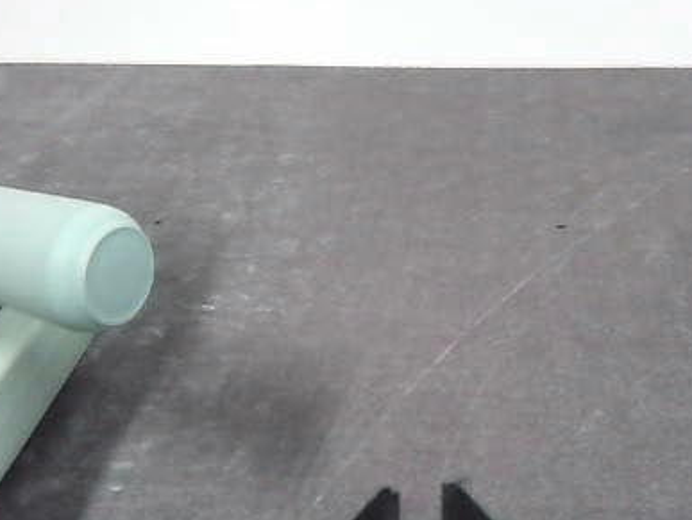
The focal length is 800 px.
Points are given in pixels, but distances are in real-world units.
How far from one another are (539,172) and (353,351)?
0.703ft

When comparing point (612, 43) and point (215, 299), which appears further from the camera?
point (612, 43)

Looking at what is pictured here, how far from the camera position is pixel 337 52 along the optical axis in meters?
0.695

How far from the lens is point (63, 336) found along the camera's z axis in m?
0.292

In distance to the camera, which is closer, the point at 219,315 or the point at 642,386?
the point at 642,386

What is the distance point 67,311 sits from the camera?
195 millimetres

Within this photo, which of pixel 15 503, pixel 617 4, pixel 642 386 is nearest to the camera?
pixel 15 503

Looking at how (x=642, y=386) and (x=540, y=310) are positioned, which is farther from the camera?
(x=540, y=310)

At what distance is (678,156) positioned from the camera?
511mm

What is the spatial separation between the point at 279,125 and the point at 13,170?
17.3 cm

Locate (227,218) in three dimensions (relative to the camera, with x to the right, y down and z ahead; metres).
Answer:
(-0.066, -0.023, 0.462)

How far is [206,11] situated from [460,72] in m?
0.214

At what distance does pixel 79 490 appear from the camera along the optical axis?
0.284 meters

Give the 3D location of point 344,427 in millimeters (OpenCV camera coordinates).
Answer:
(-1, 64, 305)

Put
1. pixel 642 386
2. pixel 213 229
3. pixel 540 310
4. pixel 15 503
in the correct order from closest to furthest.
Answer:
1. pixel 15 503
2. pixel 642 386
3. pixel 540 310
4. pixel 213 229

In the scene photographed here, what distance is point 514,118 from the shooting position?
583 millimetres

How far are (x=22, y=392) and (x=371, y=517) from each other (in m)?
0.191

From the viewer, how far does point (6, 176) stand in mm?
523

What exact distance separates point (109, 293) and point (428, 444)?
0.465ft

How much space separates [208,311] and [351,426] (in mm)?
106

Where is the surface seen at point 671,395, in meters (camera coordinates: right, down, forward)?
(0.130, 0.054, 0.310)

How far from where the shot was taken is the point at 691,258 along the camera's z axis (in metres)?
0.402

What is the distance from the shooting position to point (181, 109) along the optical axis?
24.31 inches
